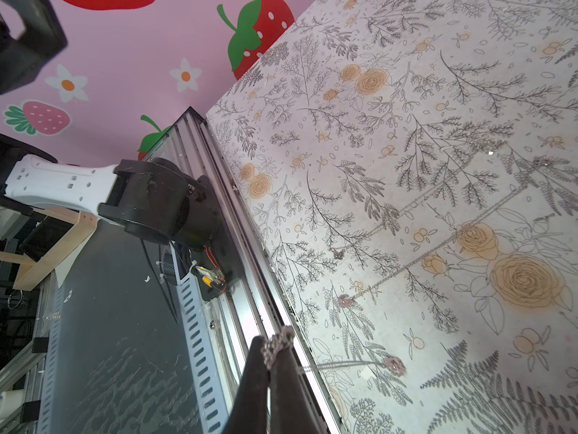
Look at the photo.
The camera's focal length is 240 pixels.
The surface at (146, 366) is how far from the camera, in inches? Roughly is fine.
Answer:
13 inches from the camera.
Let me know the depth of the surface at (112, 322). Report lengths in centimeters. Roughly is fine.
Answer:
I'd say 41 centimeters.
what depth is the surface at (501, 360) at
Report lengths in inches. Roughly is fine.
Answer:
I'd estimate 8 inches.
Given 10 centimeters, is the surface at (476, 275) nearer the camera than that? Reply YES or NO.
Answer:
NO
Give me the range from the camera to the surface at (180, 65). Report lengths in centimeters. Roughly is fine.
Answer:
Estimated at 48 centimeters.
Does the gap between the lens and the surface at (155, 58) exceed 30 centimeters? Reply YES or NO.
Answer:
YES
